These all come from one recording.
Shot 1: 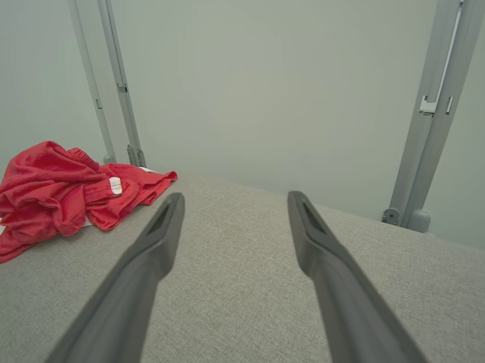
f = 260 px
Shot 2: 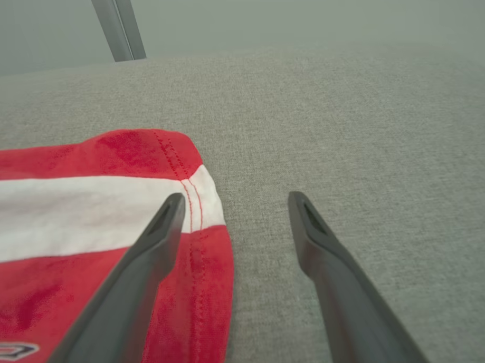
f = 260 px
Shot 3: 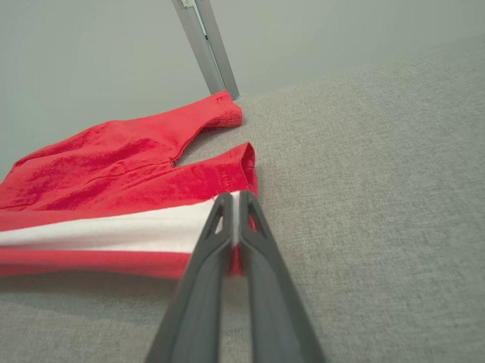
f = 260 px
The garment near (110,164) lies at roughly 10.6 inches from the camera.
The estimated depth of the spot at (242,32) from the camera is 22.7 inches.
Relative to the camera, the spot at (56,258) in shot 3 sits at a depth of 5.8 inches.
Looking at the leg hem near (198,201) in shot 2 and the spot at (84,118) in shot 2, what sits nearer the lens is the leg hem near (198,201) in shot 2.
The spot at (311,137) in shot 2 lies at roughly 6.9 inches from the camera.
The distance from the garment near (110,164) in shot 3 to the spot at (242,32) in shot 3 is 18.2 inches.
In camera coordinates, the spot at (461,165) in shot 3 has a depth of 6.6 inches.
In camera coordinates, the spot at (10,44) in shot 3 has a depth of 23.0 inches.
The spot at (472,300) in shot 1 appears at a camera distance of 10.2 inches.
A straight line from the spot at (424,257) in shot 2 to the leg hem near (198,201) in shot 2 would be 4.2 inches long.
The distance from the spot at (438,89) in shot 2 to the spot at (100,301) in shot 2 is 10.8 inches.
